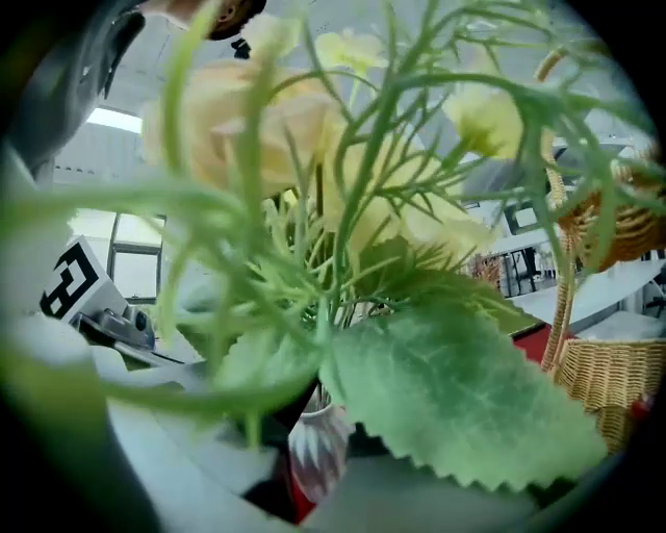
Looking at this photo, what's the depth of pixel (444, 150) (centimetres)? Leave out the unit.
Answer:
88.3
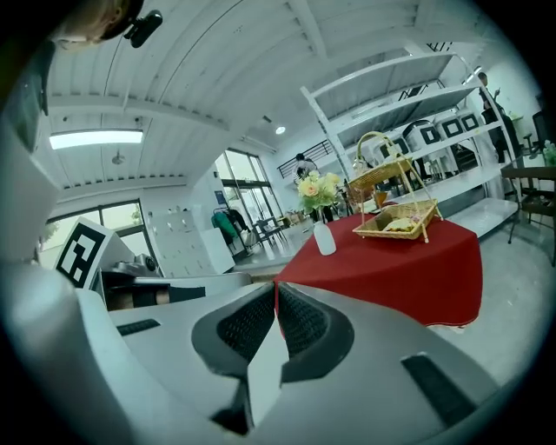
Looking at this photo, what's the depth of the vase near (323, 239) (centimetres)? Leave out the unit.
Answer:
46.0
